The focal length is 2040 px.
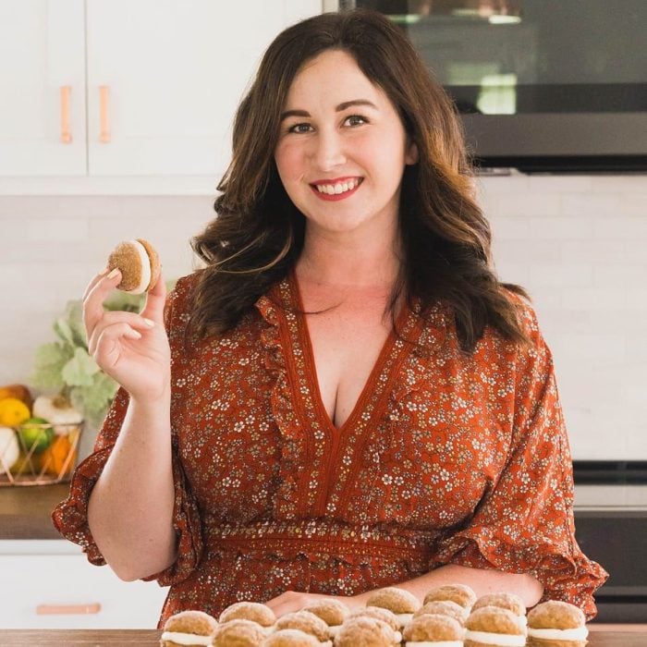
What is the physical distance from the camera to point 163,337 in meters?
2.35

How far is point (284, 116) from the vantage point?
265cm

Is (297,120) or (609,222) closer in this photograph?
(297,120)

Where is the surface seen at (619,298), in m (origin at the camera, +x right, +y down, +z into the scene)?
(0.70, -0.06, 4.81)

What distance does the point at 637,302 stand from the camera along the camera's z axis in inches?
189

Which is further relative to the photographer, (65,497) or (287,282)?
(65,497)

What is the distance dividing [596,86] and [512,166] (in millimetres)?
233

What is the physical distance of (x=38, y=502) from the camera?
166 inches

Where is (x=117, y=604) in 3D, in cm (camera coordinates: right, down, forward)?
(-41, 55, 402)

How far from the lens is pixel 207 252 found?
292 cm

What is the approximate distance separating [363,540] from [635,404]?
2.44 m

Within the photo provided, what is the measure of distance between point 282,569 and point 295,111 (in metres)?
0.59

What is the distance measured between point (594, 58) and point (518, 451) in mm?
1312

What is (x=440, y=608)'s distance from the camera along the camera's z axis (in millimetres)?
1751

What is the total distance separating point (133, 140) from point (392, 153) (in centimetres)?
180

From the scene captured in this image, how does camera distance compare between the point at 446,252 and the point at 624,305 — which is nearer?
the point at 446,252

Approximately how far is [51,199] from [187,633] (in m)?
3.43

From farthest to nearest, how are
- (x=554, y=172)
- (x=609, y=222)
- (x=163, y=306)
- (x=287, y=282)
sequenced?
(x=609, y=222), (x=554, y=172), (x=287, y=282), (x=163, y=306)

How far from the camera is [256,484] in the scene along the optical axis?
2542 millimetres

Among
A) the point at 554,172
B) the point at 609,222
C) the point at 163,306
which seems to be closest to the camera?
the point at 163,306

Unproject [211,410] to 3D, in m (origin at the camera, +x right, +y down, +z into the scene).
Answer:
(-0.14, 0.11, 2.60)

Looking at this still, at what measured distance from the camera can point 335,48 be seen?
269 cm

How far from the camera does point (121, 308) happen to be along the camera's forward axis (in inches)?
187
